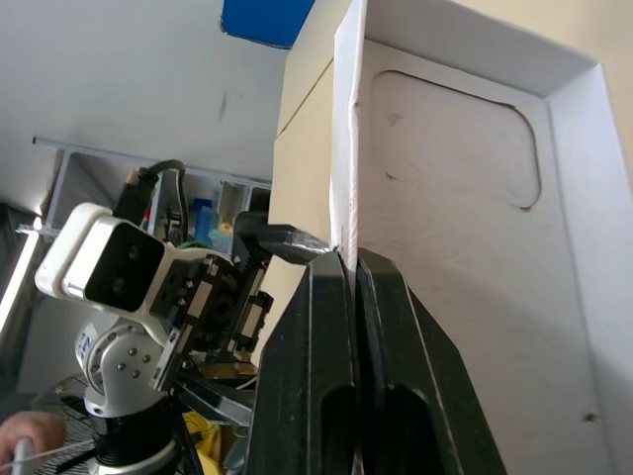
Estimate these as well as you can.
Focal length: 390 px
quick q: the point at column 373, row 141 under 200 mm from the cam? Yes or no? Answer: Yes
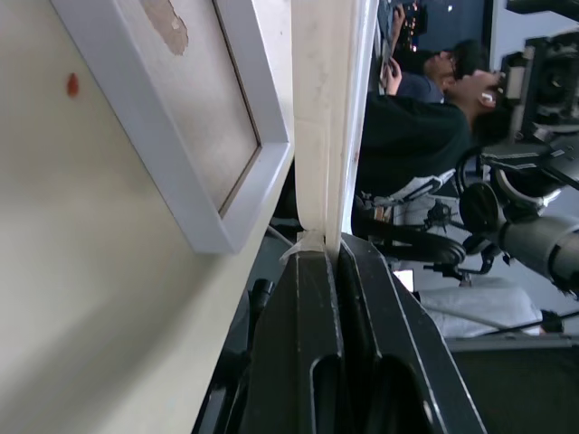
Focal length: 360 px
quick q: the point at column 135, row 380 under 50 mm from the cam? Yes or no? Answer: No
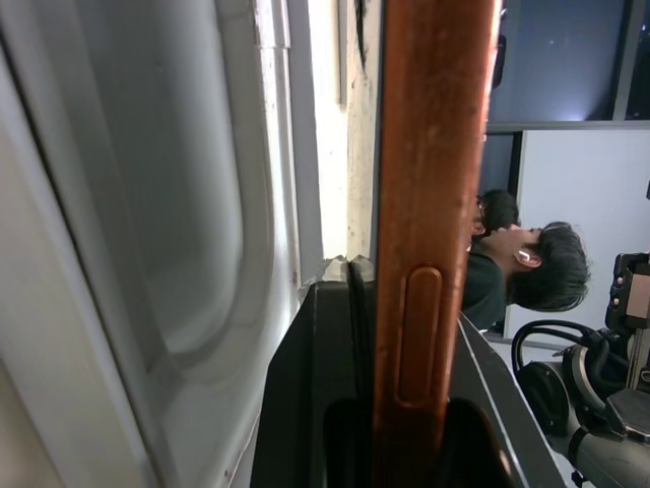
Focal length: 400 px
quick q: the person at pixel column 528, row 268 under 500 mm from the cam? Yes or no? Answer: No
